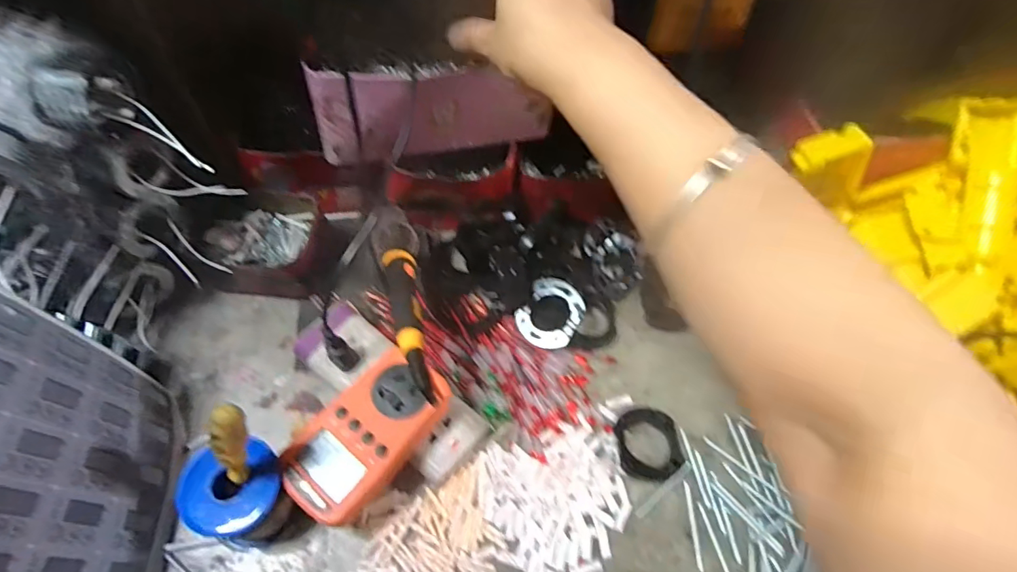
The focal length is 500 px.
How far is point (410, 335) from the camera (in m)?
0.331
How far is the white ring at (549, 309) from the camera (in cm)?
43.8
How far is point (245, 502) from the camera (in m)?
0.323
